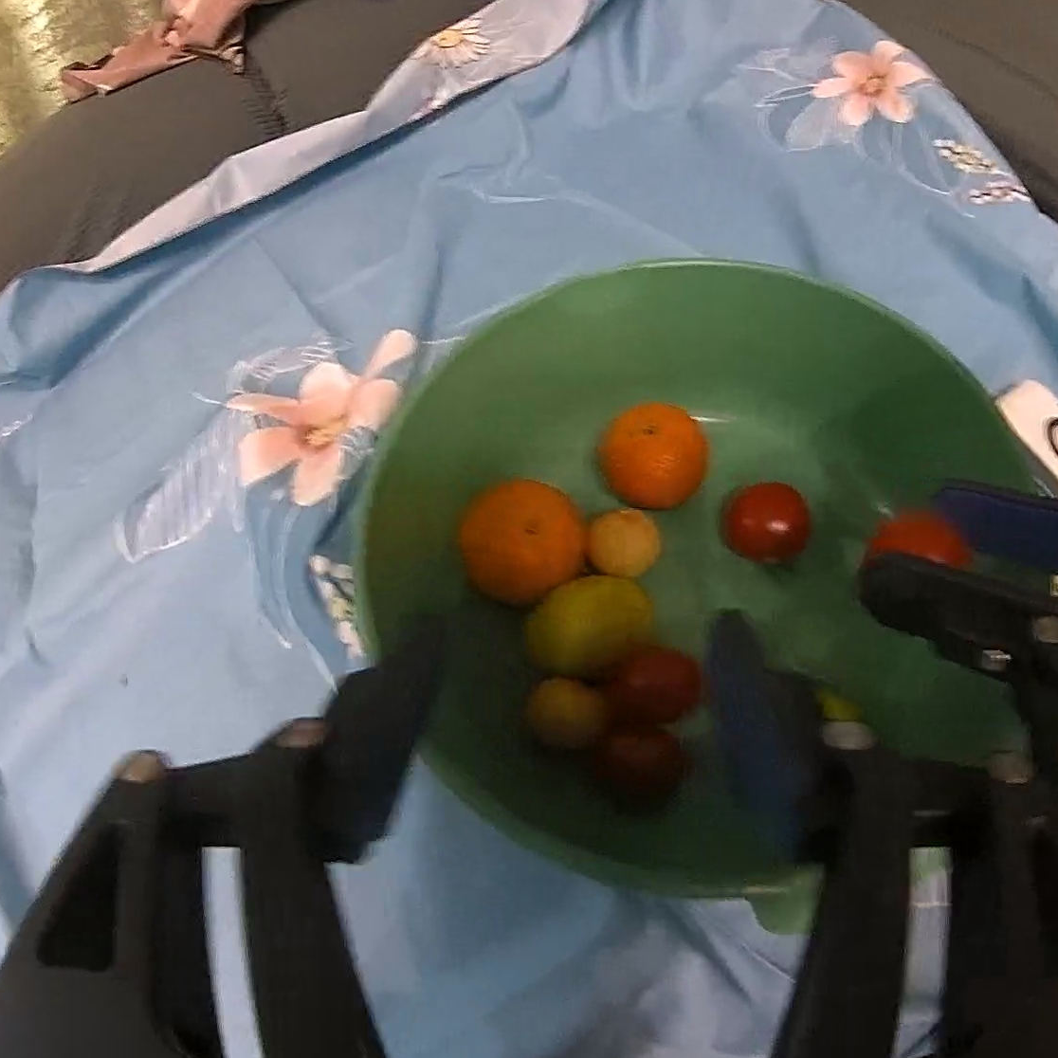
Operator: Is the yellow-green lemon at <589, 626> over 2.6 cm wide? Answer yes or no.
Robot: yes
Operator: Measured from the yellow-green lemon at <589, 626>, is the green bowl at <781, 328> up or down in the camera frame?
Robot: up
Operator: Which way across the photo must the yellow-green lemon at <589, 626> be dragged so that it reaches the green bowl at <781, 328>? Answer right or left.
Robot: right
